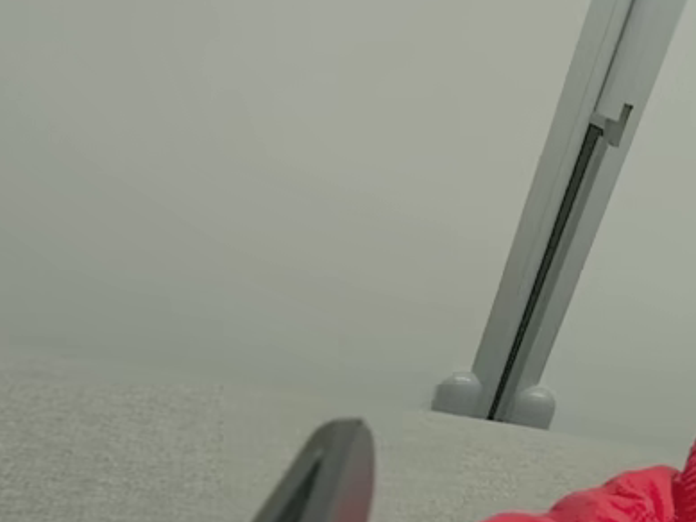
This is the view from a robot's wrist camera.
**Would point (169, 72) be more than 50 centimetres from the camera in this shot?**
Yes.

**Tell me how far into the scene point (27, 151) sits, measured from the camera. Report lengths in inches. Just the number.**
27.5

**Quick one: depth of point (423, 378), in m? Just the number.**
0.772

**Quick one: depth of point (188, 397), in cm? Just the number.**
41.0

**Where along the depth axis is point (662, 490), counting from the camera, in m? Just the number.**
0.340

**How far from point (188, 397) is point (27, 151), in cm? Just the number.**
35.1

